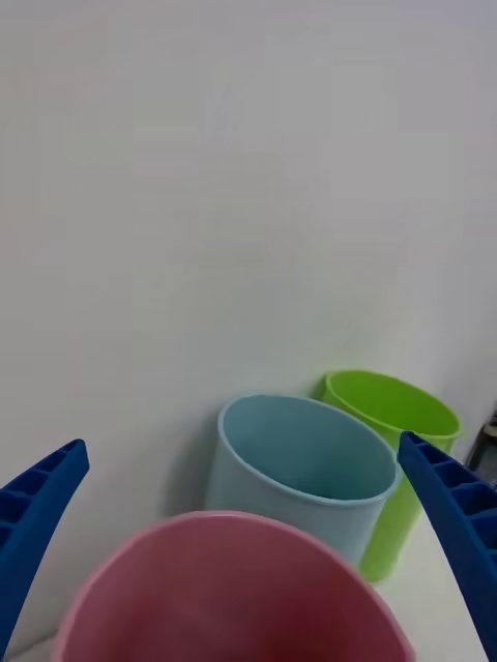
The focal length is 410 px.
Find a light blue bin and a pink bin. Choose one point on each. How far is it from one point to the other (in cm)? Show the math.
Light blue bin: at (300, 470), depth ≈ 46.2 cm
Pink bin: at (216, 590), depth ≈ 26.1 cm
Offset across the image ≈ 8.1 cm
Depth offset = 46.2 - 26.1 = 20.1 cm
Distance = √(offset across the image² + depth offset²) = √(8.1² + 20.1²) = 21.7 cm
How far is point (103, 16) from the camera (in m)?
0.232
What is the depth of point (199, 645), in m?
0.264
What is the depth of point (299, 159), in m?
0.366
